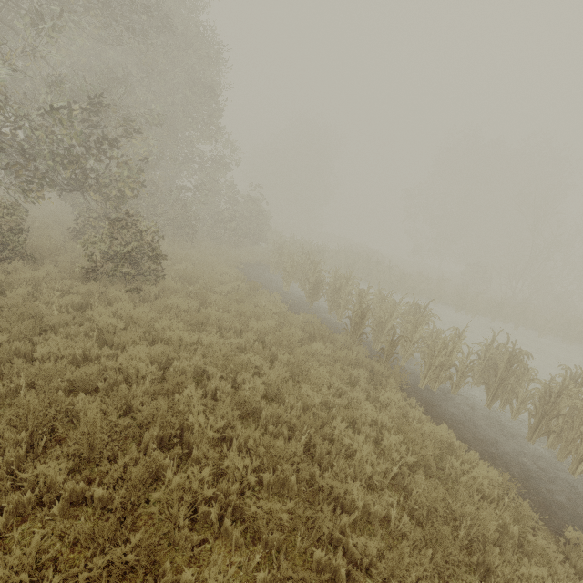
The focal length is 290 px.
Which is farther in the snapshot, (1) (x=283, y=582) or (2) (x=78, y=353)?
(2) (x=78, y=353)

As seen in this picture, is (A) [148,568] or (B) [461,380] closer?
(A) [148,568]

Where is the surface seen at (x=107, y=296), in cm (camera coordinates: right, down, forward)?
(-486, 13, 772)

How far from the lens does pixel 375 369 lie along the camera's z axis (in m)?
7.61

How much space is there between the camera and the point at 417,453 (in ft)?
16.5

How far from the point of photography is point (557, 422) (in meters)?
6.44

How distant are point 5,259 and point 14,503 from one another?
8.13 meters

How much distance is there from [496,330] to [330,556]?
61.3 ft

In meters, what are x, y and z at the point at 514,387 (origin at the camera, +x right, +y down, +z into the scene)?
(5.99, 2.59, 7.84)

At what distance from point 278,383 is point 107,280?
6.52 m

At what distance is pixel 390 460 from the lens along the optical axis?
4.68 m

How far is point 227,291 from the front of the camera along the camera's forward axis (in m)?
11.2

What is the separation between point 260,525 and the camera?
3.40m

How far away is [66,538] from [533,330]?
25.3 m

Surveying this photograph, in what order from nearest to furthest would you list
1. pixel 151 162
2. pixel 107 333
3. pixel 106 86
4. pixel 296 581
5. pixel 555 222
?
1. pixel 296 581
2. pixel 107 333
3. pixel 106 86
4. pixel 151 162
5. pixel 555 222

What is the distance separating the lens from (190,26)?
1280 cm

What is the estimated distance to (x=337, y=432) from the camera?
4762 millimetres

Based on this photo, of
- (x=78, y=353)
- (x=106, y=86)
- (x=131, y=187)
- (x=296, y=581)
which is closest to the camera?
(x=296, y=581)

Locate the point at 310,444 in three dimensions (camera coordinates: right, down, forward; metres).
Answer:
(0.30, 2.48, 4.70)

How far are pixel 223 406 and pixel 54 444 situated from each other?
225cm
